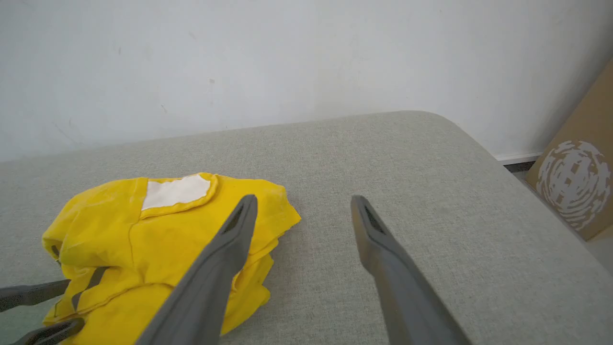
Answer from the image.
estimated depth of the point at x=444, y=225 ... 24.0 cm
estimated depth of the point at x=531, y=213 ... 24.9 cm
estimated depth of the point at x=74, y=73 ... 45.8 cm
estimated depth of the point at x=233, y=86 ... 50.8 cm
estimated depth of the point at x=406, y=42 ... 47.2 cm
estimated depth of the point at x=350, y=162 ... 32.0 cm
